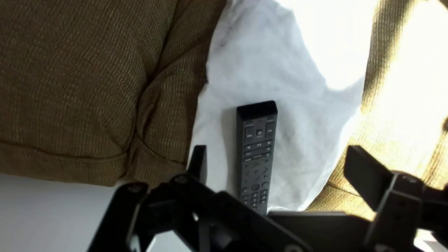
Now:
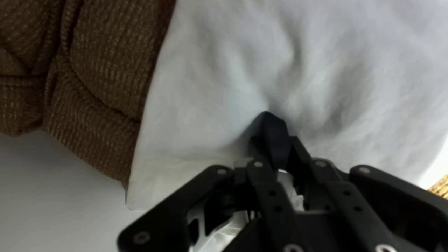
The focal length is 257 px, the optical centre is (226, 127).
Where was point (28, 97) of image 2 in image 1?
[121, 162]
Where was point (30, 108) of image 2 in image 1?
[121, 168]
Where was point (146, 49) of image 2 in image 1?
[184, 129]
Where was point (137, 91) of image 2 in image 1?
[184, 148]
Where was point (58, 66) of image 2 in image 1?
[138, 144]
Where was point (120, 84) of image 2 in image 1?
[176, 147]
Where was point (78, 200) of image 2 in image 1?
hidden
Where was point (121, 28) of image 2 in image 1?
[172, 123]
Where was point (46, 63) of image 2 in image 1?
[129, 143]
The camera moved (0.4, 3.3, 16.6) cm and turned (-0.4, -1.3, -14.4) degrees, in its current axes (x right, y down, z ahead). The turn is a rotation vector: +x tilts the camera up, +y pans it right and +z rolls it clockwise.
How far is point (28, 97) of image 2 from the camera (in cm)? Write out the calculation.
In image 1: (121, 162)
Lens distortion: small
Corrected for the turn = (121, 162) rotated by (0.4, 1.3, 14.4) degrees = (123, 134)
Shift in x = 123 - 28 = 95 px
Pixels from centre = 123 - 226 = -103 px
Depth = (focal length * move right - pixels from centre * move ahead) / shift = (257 * 0.4 - (-103) * 16.6) / 95 = (102.8 - (-1709.8)) / 95 = 1812.6 / 95 = 19.1 cm
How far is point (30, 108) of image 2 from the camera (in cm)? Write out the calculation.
In image 1: (121, 168)
Lens distortion: small
Corrected for the turn = (121, 168) rotated by (0.4, 1.3, 14.4) degrees = (121, 139)
Shift in x = 121 - 30 = 91 px
Pixels from centre = 121 - 226 = -105 px
Depth = (focal length * move right - pixels from centre * move ahead) / shift = (257 * 0.4 - (-105) * 16.6) / 91 = (102.8 - (-1743)) / 91 = 1845.8 / 91 = 20.3 cm
